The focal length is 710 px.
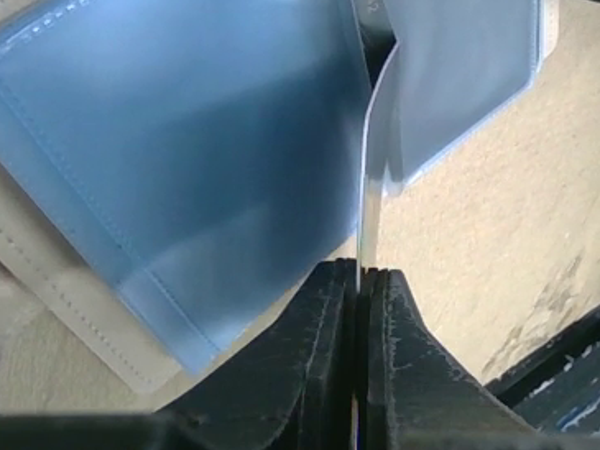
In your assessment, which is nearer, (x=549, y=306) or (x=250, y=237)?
(x=250, y=237)

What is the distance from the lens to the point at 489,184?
0.24 meters

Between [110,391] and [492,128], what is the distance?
0.449ft

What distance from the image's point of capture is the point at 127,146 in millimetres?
136

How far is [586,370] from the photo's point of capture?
42.4cm

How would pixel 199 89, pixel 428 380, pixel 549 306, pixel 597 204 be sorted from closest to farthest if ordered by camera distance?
1. pixel 428 380
2. pixel 199 89
3. pixel 597 204
4. pixel 549 306

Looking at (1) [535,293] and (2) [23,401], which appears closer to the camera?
(2) [23,401]

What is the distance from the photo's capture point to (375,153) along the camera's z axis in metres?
0.17

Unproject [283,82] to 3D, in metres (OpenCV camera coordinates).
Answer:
(-0.003, -0.030, 0.150)

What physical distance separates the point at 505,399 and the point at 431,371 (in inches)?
12.11

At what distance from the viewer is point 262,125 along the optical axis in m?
0.15

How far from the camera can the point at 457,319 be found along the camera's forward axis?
0.29m

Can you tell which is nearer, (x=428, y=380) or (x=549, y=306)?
(x=428, y=380)

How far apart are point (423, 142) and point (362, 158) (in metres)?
0.03

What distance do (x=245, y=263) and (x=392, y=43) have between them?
0.200 feet

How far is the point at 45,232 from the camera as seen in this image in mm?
144

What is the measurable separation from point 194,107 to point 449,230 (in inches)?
5.06

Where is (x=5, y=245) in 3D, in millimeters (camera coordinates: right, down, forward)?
(-54, 3, 141)

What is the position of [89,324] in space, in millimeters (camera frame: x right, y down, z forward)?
(-45, 21, 164)

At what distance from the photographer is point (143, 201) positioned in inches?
5.66

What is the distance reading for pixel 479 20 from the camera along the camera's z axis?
0.17 m

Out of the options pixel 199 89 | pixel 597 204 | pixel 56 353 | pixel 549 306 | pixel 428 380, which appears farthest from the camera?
pixel 549 306
